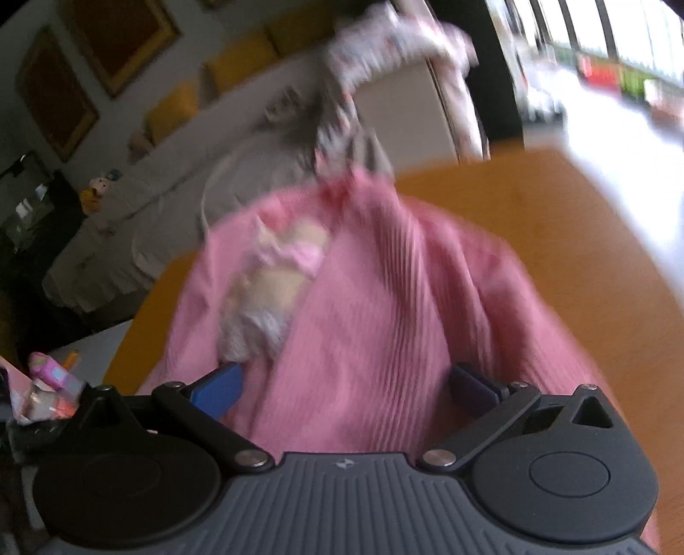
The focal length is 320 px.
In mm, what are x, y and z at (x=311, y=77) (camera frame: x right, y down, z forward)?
(-146, -932, 1156)

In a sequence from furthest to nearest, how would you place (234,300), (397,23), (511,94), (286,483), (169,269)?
1. (511,94)
2. (397,23)
3. (169,269)
4. (234,300)
5. (286,483)

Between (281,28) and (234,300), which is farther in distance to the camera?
(281,28)

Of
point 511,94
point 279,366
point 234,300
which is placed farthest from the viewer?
point 511,94

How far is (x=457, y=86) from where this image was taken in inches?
27.45

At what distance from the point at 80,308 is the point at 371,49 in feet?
7.27

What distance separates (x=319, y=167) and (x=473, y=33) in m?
0.88

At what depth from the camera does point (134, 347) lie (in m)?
0.35

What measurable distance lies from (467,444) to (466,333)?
8.6 cm

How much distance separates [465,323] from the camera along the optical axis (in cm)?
14.3

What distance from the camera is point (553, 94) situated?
59.45 inches

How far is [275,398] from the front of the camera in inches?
5.93

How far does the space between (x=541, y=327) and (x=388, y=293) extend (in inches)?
3.51

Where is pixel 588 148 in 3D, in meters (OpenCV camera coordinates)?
(1.098, -0.650, 1.024)

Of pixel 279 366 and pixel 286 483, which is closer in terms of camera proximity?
pixel 286 483

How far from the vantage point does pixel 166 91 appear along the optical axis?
1.40 m

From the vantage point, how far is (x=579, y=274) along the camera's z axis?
0.531ft

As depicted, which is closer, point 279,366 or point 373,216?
point 279,366

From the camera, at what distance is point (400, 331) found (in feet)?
0.54

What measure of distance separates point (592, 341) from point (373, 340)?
0.404 feet

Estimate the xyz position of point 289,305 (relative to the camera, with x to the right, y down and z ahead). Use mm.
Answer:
(-34, 8, 189)

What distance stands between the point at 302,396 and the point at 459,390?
0.245 feet

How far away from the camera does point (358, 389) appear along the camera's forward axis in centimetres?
15.4
